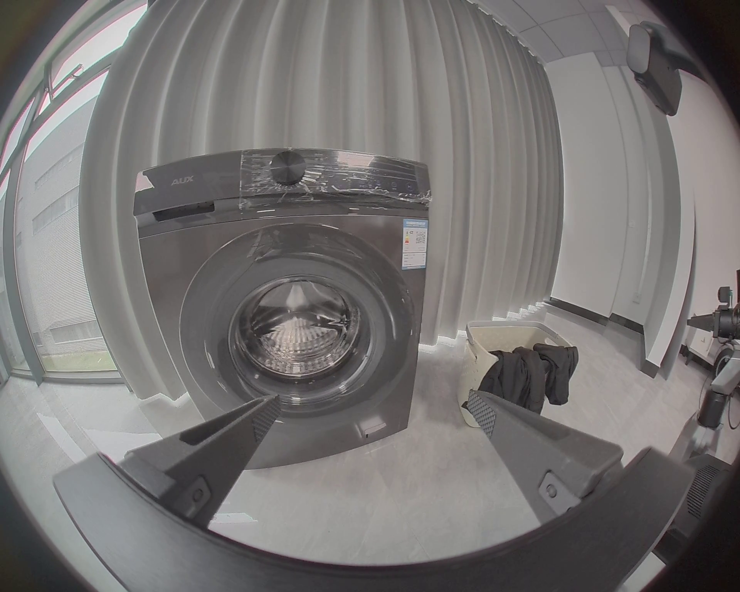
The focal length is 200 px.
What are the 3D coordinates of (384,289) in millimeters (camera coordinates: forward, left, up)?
(392, -29, 13)

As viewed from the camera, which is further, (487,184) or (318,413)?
(487,184)

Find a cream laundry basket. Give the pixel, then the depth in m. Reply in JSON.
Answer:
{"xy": [505, 336], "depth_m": 0.742}

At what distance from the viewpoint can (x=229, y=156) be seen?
253mm

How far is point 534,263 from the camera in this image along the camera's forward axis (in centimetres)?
147.5

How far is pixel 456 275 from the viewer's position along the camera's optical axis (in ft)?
3.682

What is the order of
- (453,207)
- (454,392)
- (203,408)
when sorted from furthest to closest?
(453,207) → (454,392) → (203,408)

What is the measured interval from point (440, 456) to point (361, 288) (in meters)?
0.638

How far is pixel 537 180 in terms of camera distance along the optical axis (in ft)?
3.874

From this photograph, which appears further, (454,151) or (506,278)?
(506,278)

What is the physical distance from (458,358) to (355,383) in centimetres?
85.4

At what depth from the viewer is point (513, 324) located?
0.729m

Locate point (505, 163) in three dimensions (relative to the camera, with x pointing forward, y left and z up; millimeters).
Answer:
(1015, -900, 877)

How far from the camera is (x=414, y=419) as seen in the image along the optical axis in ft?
2.330

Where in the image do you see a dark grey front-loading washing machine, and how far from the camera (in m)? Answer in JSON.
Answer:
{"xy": [293, 308], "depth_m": 0.412}

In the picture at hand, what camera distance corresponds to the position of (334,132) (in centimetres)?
67.4

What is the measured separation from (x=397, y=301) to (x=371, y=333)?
0.310ft

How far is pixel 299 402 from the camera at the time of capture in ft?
1.397

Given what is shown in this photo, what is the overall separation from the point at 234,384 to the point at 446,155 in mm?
1212
